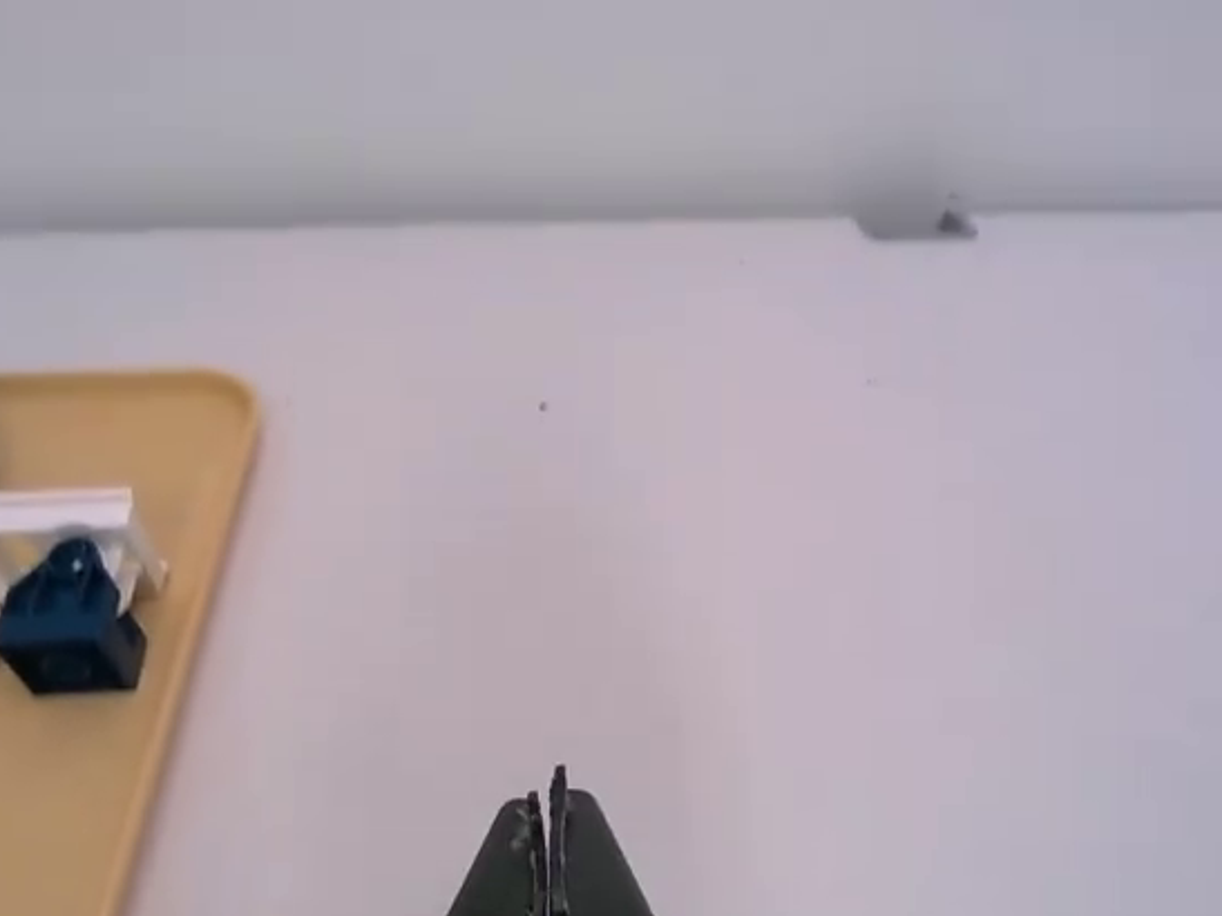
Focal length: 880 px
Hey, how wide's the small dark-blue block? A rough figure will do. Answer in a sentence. A gripper closing on the small dark-blue block needs an opening of about 4 centimetres.
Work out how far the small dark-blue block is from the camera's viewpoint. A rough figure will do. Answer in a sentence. Along the camera's viewing axis, the small dark-blue block is 25 centimetres out.
